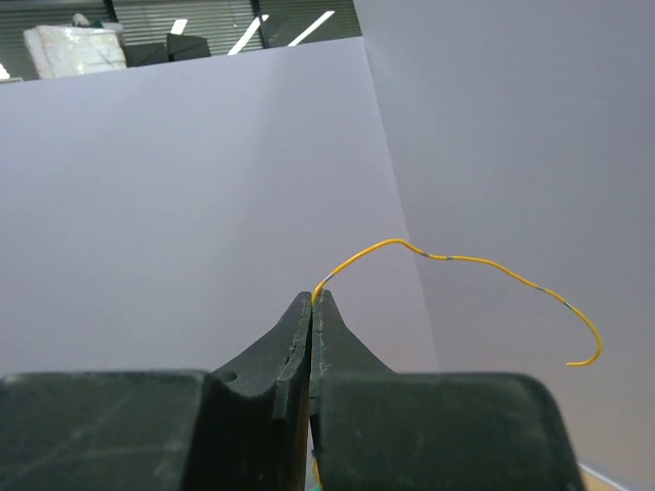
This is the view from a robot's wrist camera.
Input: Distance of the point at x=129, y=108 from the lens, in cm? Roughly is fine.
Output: 72 cm
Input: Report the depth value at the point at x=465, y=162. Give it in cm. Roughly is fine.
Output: 76 cm
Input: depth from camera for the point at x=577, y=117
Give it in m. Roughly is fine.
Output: 0.55 m
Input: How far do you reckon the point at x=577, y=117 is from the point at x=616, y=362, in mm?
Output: 387 mm
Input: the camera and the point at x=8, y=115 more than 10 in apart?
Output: Yes
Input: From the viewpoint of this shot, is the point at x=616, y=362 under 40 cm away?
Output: No
